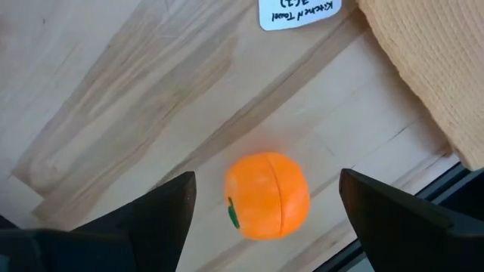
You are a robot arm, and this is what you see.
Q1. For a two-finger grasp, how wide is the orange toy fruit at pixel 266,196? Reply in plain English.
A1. The width across the orange toy fruit at pixel 266,196 works out to 0.048 meters.

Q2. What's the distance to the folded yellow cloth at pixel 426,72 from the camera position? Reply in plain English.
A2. The folded yellow cloth at pixel 426,72 lies at roughly 0.151 meters from the camera.

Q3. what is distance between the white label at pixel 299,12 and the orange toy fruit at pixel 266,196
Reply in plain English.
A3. The distance from the white label at pixel 299,12 to the orange toy fruit at pixel 266,196 is 0.112 meters.

